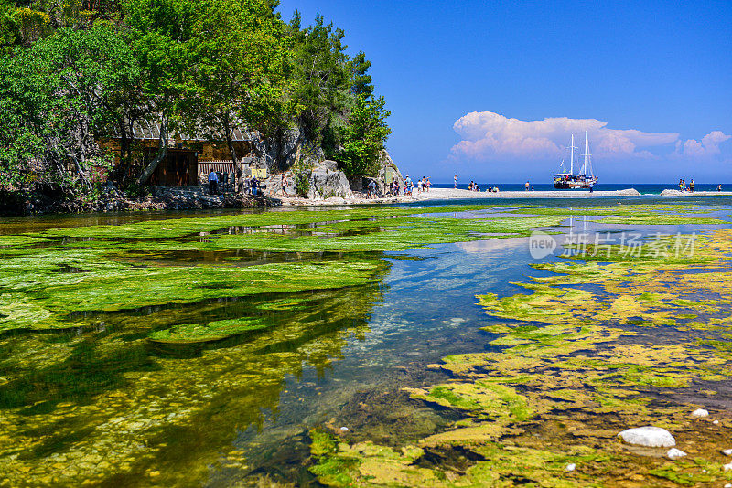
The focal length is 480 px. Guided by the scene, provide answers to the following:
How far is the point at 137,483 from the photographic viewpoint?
8.34 feet

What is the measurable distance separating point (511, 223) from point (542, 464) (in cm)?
1940

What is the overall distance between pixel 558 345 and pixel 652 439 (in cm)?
195

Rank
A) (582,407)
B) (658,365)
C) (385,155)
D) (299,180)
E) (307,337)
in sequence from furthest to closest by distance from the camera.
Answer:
(385,155), (299,180), (307,337), (658,365), (582,407)

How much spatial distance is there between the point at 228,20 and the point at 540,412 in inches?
1456

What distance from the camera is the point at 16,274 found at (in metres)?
8.82

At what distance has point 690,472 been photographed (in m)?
2.53

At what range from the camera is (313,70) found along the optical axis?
2147 inches

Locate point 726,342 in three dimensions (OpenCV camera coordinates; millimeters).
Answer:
(3599, 981, 4777)

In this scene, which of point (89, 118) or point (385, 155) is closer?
point (89, 118)

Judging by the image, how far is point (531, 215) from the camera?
27484 millimetres

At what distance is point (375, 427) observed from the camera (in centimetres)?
319

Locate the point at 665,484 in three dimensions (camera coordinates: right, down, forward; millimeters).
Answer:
(1524, 1227, 2438)

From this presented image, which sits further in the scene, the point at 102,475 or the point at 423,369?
the point at 423,369

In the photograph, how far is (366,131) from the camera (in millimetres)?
56000

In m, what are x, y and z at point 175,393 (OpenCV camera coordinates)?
(-1.49, 1.17, 3.75)

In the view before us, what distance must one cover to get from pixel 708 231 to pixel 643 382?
55.2ft

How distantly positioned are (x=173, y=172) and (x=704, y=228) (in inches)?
1544

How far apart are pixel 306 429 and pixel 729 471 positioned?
7.86 feet

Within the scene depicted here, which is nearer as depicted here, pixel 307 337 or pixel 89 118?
pixel 307 337

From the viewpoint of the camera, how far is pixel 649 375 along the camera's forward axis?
398 cm

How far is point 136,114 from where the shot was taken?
34.1m

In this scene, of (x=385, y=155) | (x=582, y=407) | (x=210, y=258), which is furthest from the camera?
(x=385, y=155)
